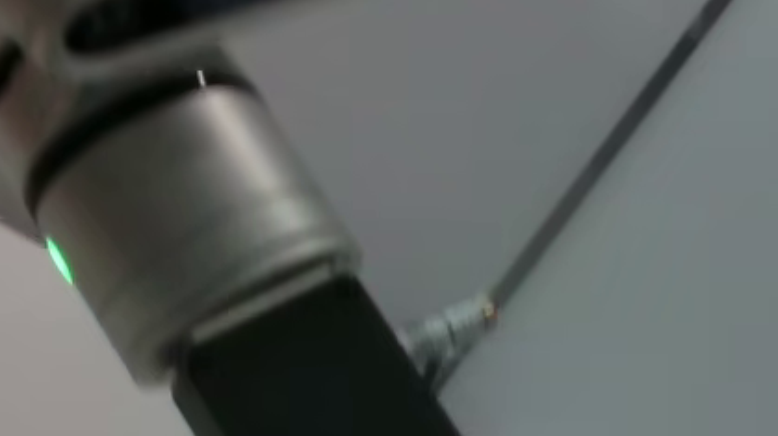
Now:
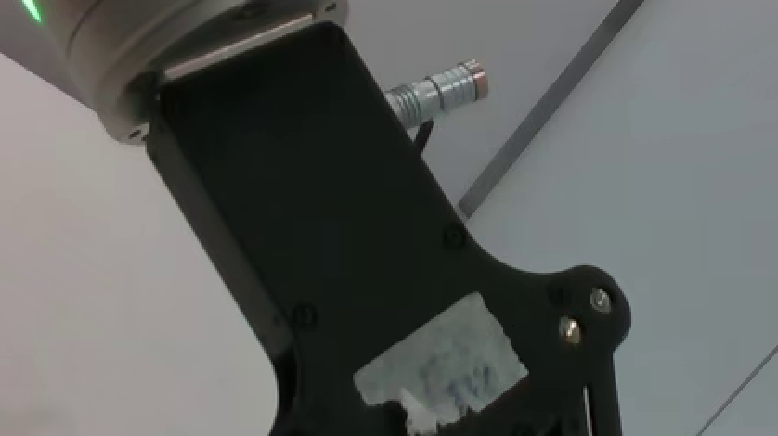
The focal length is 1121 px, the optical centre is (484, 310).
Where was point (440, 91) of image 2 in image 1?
[451, 326]
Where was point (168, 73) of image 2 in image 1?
[196, 335]
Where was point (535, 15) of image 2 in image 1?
[523, 158]
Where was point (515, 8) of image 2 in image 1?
[503, 152]
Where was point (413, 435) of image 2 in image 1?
out of view
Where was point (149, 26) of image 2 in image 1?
[181, 298]
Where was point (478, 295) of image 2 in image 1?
out of view
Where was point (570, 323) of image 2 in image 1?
out of view
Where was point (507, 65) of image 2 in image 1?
[498, 206]
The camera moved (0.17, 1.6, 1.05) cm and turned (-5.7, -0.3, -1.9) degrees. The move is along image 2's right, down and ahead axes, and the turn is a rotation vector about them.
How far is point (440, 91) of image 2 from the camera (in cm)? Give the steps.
Match in image 1: (451, 326)
Lens distortion: small
Without the rotation = (451, 326) rotated by (5.7, 0.3, 1.9) degrees = (458, 213)
Disparity in y = 213 - 91 = 122 px
Pixels from centre = 213 - 310 = -97 px
Depth = (focal length * move down - pixels from centre * move ahead) / disparity = (1121 * 1.6 - (-97) * 1.05) / 122 = (1793.6 - (-101.85)) / 122 = 1895.45 / 122 = 15.5 cm
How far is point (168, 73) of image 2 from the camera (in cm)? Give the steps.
Match in image 1: (196, 335)
Lens distortion: small
Without the rotation = (196, 335) rotated by (5.7, 0.3, 1.9) degrees = (203, 214)
Disparity in y = 214 - 73 = 141 px
Pixels from centre = 214 - 310 = -96 px
Depth = (focal length * move down - pixels from centre * move ahead) / disparity = (1121 * 1.6 - (-96) * 1.05) / 141 = (1793.6 - (-100.8)) / 141 = 1894.4 / 141 = 13.4 cm
